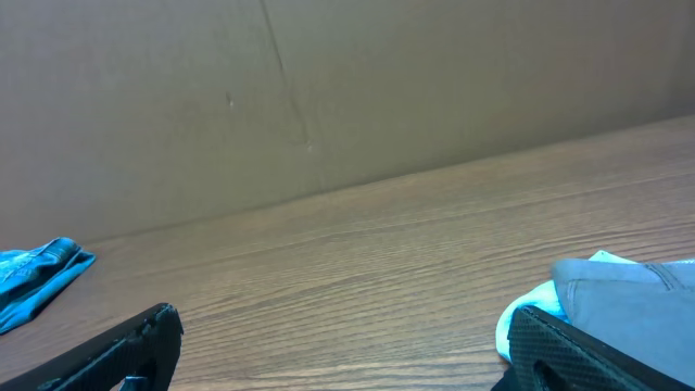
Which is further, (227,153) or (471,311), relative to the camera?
(227,153)

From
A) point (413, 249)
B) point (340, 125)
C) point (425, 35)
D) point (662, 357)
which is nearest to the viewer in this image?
point (662, 357)

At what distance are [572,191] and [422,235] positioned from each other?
0.20 m

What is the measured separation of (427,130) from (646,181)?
29.7 cm

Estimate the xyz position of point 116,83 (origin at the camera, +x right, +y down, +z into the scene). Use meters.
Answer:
(-0.371, -0.181, 0.569)

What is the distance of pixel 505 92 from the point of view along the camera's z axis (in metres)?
0.56

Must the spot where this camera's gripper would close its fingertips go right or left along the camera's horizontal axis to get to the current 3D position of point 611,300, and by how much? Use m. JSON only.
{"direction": "right", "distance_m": 0.205}

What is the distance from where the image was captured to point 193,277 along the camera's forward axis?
0.51 m

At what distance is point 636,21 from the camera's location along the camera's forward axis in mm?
501

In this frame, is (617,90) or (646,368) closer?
(646,368)

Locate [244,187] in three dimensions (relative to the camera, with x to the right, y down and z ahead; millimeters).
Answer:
(-186, -13, 659)

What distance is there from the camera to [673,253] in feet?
1.04

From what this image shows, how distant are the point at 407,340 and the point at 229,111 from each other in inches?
17.97

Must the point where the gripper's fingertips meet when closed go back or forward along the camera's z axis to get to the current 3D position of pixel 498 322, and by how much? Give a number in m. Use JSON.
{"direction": "forward", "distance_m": 0.197}

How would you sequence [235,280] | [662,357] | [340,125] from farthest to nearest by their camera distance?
[340,125] → [235,280] → [662,357]

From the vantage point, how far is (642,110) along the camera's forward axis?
0.56 m

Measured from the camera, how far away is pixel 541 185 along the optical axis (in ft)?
1.57

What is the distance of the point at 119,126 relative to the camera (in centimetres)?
60.9

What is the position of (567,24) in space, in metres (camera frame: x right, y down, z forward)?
(0.323, -0.246, 0.505)

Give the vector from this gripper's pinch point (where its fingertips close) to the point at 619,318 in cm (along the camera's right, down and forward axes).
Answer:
(20.0, 5.6, 15.8)

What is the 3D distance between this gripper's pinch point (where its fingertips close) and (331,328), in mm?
275

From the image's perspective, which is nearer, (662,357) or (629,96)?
(662,357)

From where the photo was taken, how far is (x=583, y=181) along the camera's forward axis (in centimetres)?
45.5

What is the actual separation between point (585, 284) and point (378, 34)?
416mm

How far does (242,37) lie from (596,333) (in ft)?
1.79

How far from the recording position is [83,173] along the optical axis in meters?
0.66

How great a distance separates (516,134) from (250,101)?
0.45 meters
